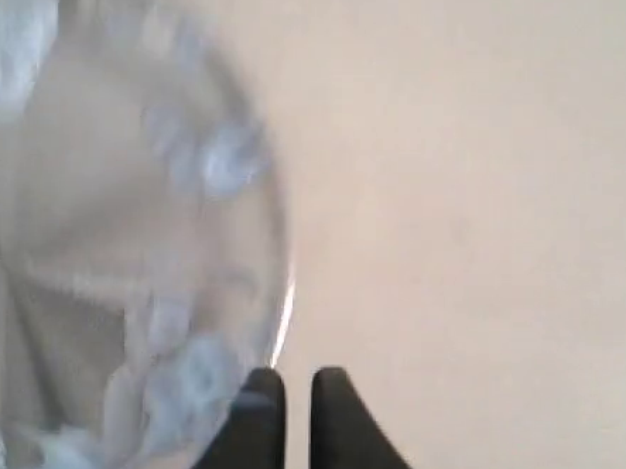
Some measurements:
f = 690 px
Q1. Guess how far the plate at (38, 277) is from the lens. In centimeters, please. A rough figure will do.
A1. ~25 centimeters

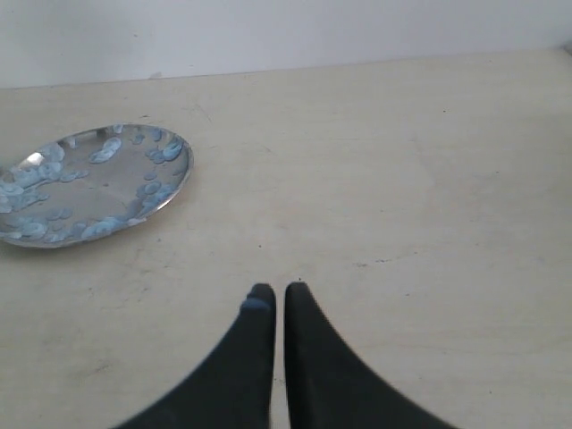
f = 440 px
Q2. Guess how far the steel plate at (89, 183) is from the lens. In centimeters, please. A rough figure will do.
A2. ~47 centimeters

